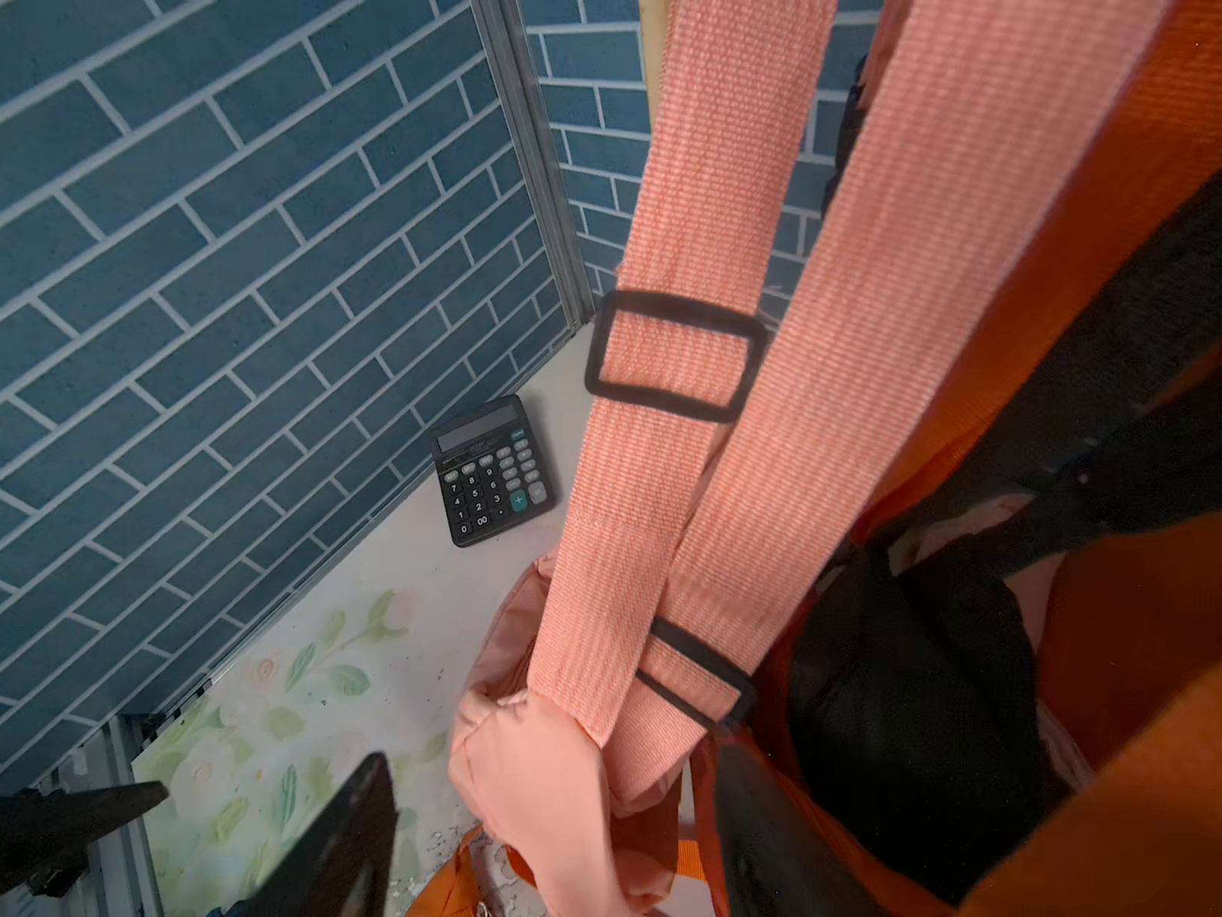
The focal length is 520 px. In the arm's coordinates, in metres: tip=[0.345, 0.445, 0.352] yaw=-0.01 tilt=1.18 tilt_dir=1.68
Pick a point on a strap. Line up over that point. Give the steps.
Strap: pixel (1003, 81)
Going straight down, the gripper lands at: (651, 864)
Error right in the picture ≈ 0.101 m
Error up in the picture ≈ 0.089 m
Picture right, in the arm's axes = (cos(yaw), sin(yaw)) = (cos(-0.01), sin(-0.01)) = (1.000, -0.010)
Picture up, in the arm's axes = (-sin(yaw), cos(yaw)) = (0.010, 1.000)
Move = error right × picture right + error up × picture up = 0.101 × (1.000, -0.010) + 0.089 × (0.010, 1.000) = (0.102, 0.088) m
Goal = tip + move = (0.345, 0.445) + (0.102, 0.088) = (0.447, 0.533) m
Length of the move = √(0.102² + 0.088²) = 0.135 m
Lined up before the move (within 0.02 m)? 0.135 ≥ 0.02, so no
